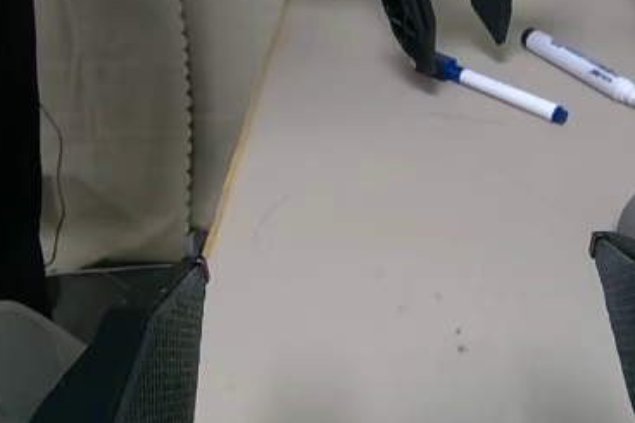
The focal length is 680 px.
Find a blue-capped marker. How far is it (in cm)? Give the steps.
Pixel: (451, 71)
Edges: (438, 65), (566, 117)
Size in the image = sqrt((566 - 438)^2 + (117 - 65)^2) = 138 px
True size ≈ 7.9 cm
Distance from the camera = focal length * true size / size in the image = 680 * 7.9 / 138 = 38.9 cm
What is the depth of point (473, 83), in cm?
38.5
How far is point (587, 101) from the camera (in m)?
0.383
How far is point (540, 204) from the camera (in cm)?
30.0
